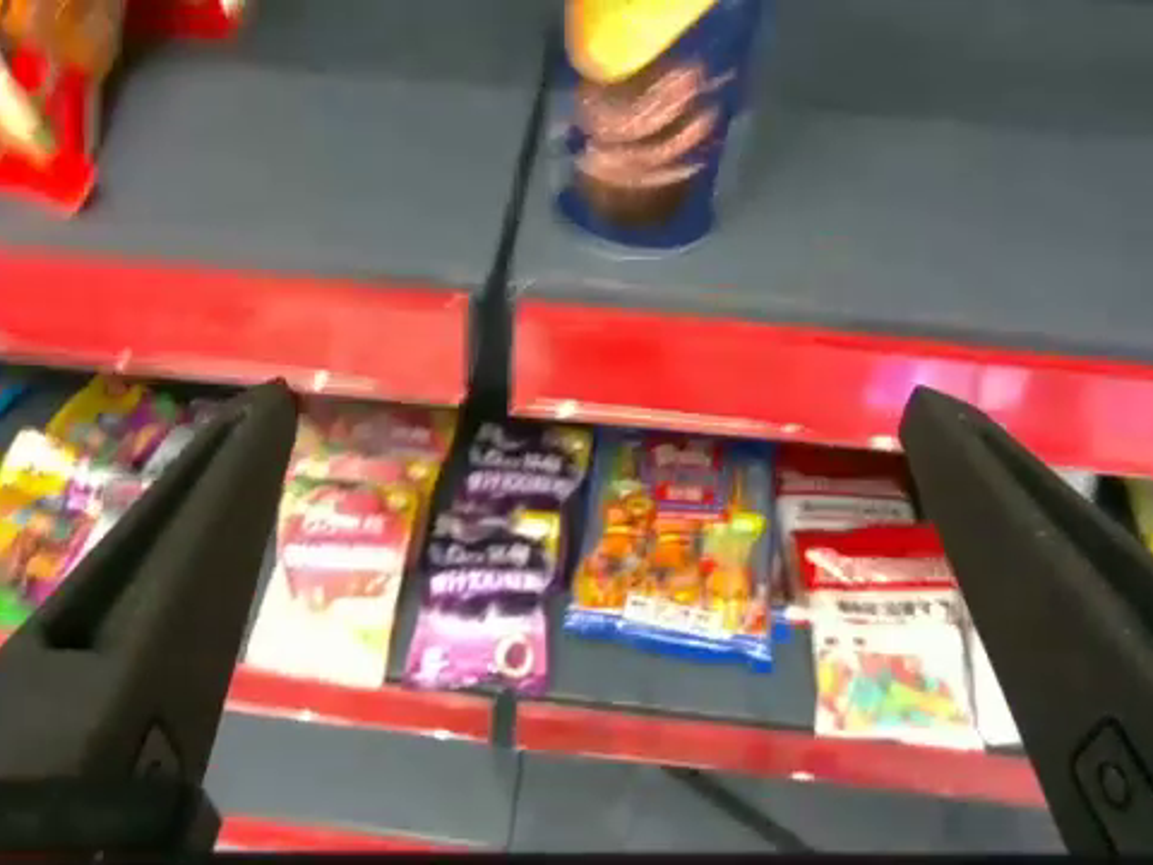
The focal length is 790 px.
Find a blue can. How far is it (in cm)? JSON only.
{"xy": [654, 68], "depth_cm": 22.6}
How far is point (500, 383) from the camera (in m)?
0.282
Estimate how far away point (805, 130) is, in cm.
33.8
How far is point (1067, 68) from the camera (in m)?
0.382
